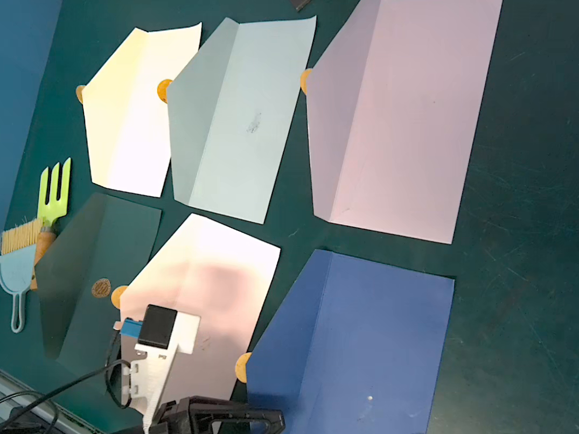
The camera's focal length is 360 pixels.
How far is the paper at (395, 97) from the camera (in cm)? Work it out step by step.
True size ≈ 15.2 cm
Edges: (308, 79), (478, 114)
Apparent size = √((478 − 308)² + (114 − 79)²) = 174 px
Depth = focal length × true size ÷ apparent size = 360 × 15.2 ÷ 174 = 31.4 cm
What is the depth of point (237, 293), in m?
0.389
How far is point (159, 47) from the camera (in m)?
0.510
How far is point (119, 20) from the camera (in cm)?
57.0
